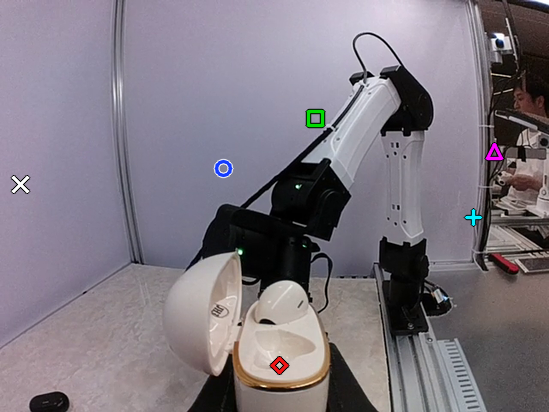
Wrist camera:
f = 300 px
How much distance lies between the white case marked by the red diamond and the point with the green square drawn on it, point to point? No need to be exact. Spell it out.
seven hundred ten millimetres
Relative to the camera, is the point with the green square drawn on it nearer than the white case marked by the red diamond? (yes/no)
no
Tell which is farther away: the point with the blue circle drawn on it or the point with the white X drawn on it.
the point with the blue circle drawn on it
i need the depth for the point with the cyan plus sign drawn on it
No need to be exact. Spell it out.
six hundred seventy-six millimetres
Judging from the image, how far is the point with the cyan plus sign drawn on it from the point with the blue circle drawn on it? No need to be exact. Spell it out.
six hundred eighty-three millimetres
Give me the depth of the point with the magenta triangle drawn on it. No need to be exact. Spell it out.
six hundred eleven millimetres
